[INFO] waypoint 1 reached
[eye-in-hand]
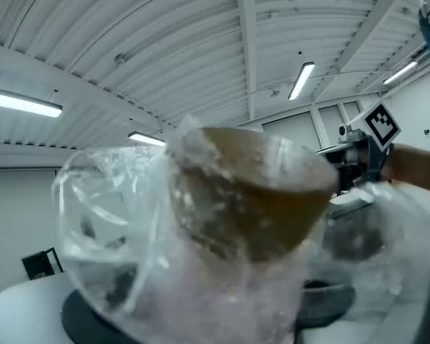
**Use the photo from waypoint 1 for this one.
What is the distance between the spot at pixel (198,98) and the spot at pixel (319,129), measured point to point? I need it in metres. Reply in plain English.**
The distance separating the spot at pixel (198,98) and the spot at pixel (319,129) is roughly 3.62 m.

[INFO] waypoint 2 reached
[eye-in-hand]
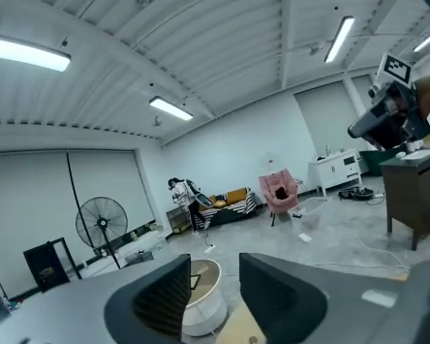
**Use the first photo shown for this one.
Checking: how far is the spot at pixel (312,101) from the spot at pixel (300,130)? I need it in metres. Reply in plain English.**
The distance separating the spot at pixel (312,101) and the spot at pixel (300,130) is roughly 0.94 m.

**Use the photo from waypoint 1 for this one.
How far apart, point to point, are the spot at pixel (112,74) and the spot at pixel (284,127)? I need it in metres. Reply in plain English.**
The distance separating the spot at pixel (112,74) and the spot at pixel (284,127) is roughly 4.25 m.

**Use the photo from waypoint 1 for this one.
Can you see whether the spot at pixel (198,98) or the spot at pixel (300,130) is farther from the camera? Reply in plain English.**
Seen from the camera, of the spot at pixel (198,98) and the spot at pixel (300,130) the further one is the spot at pixel (300,130).

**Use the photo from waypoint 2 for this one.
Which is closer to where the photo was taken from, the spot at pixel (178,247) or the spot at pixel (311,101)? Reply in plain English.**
The nearer to the camera, of the spot at pixel (178,247) and the spot at pixel (311,101), is the spot at pixel (178,247).

